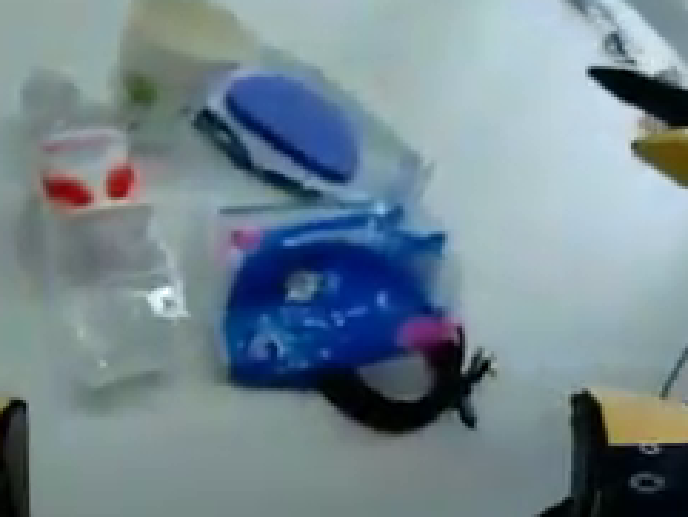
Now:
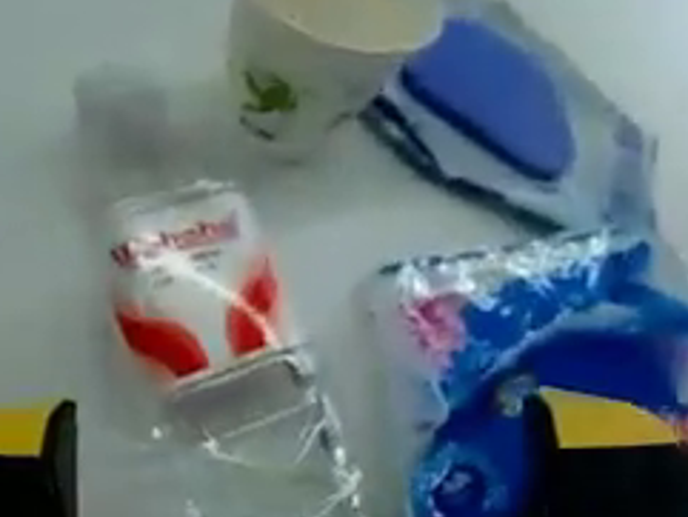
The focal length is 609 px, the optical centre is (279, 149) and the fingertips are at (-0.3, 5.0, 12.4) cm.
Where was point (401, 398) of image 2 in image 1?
[221, 284]
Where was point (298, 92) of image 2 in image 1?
[157, 88]
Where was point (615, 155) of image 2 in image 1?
[396, 174]
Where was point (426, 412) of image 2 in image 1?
[243, 304]
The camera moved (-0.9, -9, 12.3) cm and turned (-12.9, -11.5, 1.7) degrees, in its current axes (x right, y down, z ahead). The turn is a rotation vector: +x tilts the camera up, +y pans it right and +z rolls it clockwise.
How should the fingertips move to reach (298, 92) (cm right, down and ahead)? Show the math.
Match in image 1: (157, 88)
Lens distortion: small
Corrected for the turn = (157, 88) rotated by (12.9, 11.5, -1.7) degrees = (275, -52)
Shift in y = -52 - 92 = -144 px
Pixels from centre = -52 - 149 = -201 px
Depth = (focal length * move down - pixels from centre * move ahead) / shift = (609 * (-9) - (-201) * 12.3) / (-144) = (-5481 - (-2472.3)) / (-144) = -3008.7 / (-144) = 20.9 cm
Right of the camera = (x - centre x) * depth / focal length = (298 - 279) * 20.9 / 609 = 0.7 cm
Down from the camera = (y - centre y) * depth / focal length = (92 - 149) * 20.9 / 609 = -2.0 cm
Offset = (right, down, depth) - fingertips = (0.7, -2.0, 20.9) - (-0.3, 5.0, 12.4) = (1.0, -7.0, 8.5) cm
Between the fingers? no
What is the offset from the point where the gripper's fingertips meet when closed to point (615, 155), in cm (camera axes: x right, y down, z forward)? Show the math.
Match in image 1: (396, 174)
Lens distortion: significant, but it mostly cancels in the depth
Corrected for the turn = (396, 174) rotated by (12.9, 11.5, -1.7) degrees = (532, 27)
Shift in y = 27 - 155 = -128 px
Pixels from centre = 27 - 149 = -122 px
Depth = (focal length * move down - pixels from centre * move ahead) / shift = (609 * (-9) - (-122) * 12.3) / (-128) = (-5481 - (-1500.6)) / (-128) = -3980.4 / (-128) = 31.1 cm
Right of the camera: about 19.3 cm
Down from the camera: about 0.4 cm
Offset = (right, down, depth) - fingertips = (19.3, 0.4, 31.1) - (-0.3, 5.0, 12.4) = (19.6, -4.6, 18.7) cm
Between the fingers? no
